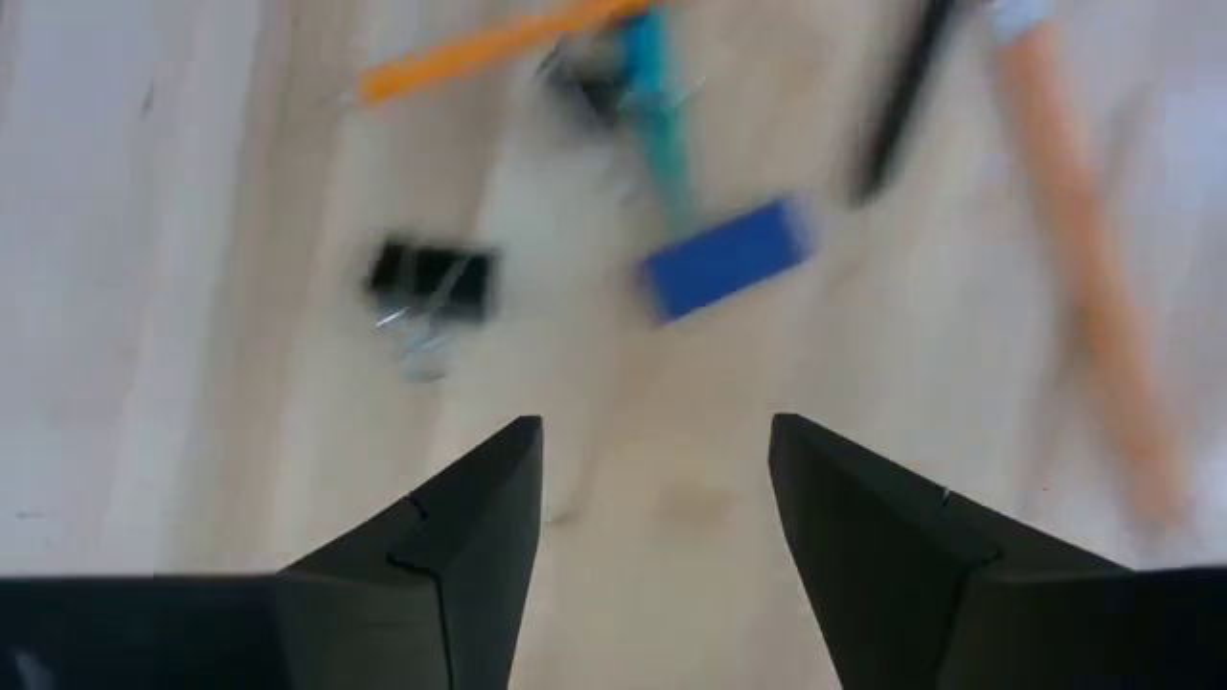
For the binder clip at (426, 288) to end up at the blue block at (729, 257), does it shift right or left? right
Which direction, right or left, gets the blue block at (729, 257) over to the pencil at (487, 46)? left
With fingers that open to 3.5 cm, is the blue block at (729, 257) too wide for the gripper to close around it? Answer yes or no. no
